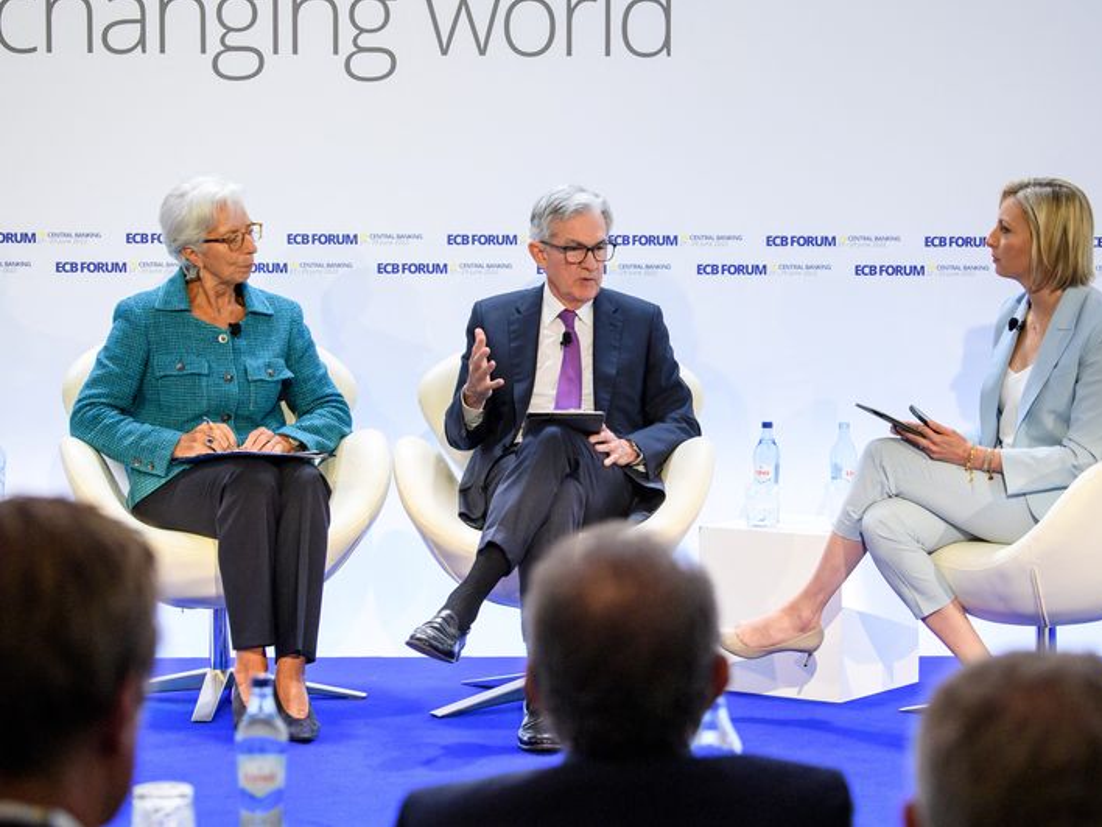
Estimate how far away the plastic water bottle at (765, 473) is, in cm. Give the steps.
Edges: (764, 420), (762, 527)
Physical size ≈ 33.9 cm
Size in the image = √((764 − 762)² + (527 − 420)²) = 107 px
Focal length ≈ 3180 px
Distance from the camera = focal length × physical size / size in the image = 3180 × 33.9 / 107 = 1007.5 cm
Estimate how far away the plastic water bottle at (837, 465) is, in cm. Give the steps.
Edges: (847, 421), (832, 522)
Physical size ≈ 34.6 cm
Size in the image = √((847 − 832)² + (522 − 421)²) = 102 px
Distance from the camera = focal length × physical size / size in the image = 3180 × 34.6 / 102 = 1078.7 cm
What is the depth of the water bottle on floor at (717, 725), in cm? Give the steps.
Edges: (722, 696), (722, 755)
Physical size ≈ 10.4 cm
Size in the image = 755 − 696 = 59 px
Distance from the camera = focal length × physical size / size in the image = 3180 × 10.4 / 59 = 560.5 cm
